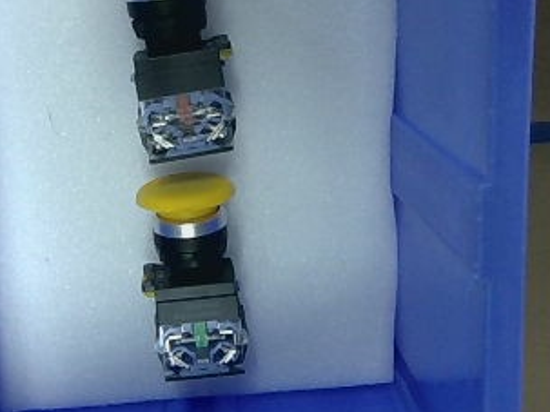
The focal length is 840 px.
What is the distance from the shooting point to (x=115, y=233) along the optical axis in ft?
1.143

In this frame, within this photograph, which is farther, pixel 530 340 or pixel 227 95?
pixel 530 340

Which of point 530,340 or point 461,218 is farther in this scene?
point 530,340

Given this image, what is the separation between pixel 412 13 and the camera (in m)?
0.310

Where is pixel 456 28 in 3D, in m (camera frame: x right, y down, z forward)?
(0.056, -0.055, 0.261)

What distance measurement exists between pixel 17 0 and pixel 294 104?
0.117 meters

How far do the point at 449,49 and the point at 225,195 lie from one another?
0.334 feet

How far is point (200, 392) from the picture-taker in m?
0.371

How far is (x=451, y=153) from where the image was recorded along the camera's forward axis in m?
0.274

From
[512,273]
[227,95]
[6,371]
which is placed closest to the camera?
[512,273]

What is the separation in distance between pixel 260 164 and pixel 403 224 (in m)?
0.063

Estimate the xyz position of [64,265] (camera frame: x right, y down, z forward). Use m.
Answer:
(-0.088, 0.025, 0.350)

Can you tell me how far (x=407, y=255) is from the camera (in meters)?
0.339

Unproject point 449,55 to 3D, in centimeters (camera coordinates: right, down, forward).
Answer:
(5.6, -4.8, 26.9)

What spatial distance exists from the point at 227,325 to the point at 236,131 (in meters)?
0.078

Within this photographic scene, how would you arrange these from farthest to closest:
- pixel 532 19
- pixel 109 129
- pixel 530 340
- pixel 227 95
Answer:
pixel 530 340, pixel 109 129, pixel 227 95, pixel 532 19

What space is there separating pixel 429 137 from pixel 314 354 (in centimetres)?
12.0

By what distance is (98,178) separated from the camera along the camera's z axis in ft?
1.121

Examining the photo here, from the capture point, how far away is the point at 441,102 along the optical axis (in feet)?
0.922

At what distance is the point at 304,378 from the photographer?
1.221ft

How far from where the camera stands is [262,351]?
368 millimetres

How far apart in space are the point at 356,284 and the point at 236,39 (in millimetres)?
116

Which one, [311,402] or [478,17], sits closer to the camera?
[478,17]
